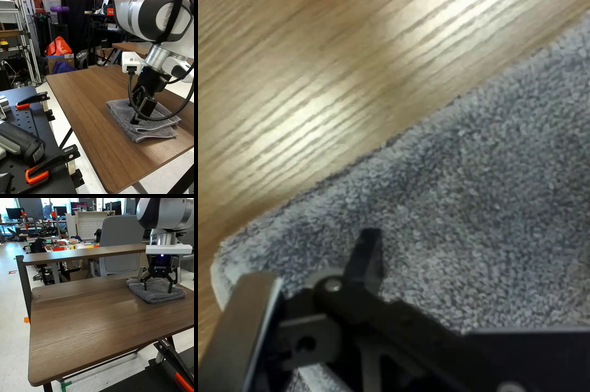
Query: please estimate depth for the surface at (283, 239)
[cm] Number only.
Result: 17.5
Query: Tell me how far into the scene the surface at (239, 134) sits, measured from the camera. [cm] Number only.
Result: 18.5
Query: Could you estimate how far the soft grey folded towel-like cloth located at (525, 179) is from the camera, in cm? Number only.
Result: 16.4
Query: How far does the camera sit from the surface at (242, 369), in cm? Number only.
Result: 8.2
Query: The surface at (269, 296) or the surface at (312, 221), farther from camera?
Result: surface at (312, 221)
